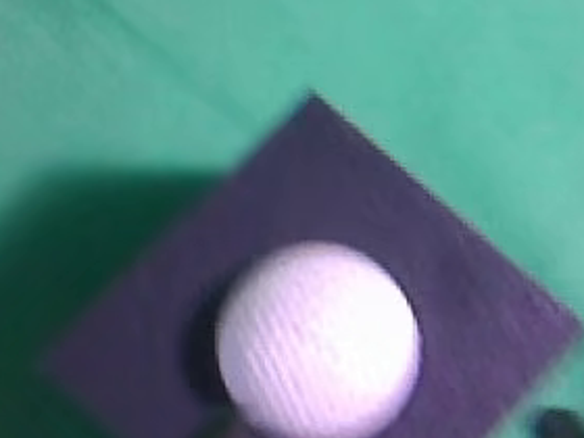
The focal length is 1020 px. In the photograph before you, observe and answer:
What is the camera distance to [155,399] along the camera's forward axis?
0.209m

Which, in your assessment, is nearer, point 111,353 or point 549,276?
point 111,353

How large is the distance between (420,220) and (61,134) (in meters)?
0.135

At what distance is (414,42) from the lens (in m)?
0.304

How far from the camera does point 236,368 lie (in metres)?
0.199

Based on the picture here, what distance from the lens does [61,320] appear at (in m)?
0.296

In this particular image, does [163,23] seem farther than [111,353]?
Yes

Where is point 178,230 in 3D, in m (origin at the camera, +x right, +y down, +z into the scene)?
(-0.023, 0.002, 0.214)

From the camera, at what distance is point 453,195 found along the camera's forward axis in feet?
0.969

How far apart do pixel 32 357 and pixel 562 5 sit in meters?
0.185

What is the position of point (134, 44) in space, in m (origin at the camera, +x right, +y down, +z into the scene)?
(-0.047, -0.052, 0.310)

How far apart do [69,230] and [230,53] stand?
0.227ft

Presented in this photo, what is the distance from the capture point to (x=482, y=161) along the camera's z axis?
11.67 inches

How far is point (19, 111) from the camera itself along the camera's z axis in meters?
0.308

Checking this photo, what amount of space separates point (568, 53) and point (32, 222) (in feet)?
0.540

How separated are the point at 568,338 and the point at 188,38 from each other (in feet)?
0.512

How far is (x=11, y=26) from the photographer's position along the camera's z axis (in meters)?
0.313

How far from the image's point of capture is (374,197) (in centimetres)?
21.3

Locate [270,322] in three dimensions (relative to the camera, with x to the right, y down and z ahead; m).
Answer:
(-0.004, 0.020, 0.196)

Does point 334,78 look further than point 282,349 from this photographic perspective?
Yes

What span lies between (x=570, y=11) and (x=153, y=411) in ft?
0.584
